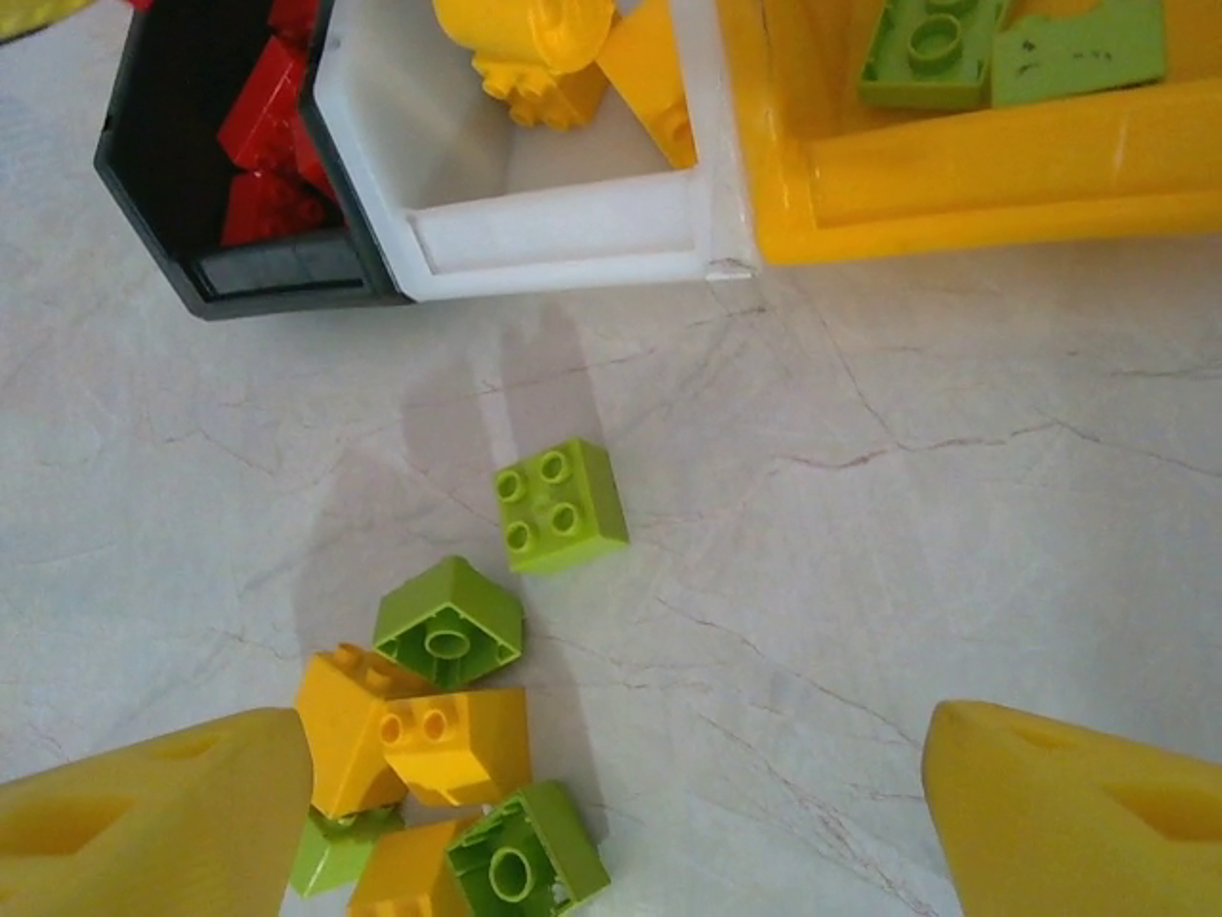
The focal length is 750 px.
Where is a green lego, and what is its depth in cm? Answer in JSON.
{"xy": [562, 514], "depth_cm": 21.4}
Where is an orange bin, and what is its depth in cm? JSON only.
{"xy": [854, 180], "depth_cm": 16.8}
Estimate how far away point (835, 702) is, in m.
0.188
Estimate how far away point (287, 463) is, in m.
0.307
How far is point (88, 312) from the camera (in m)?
0.416
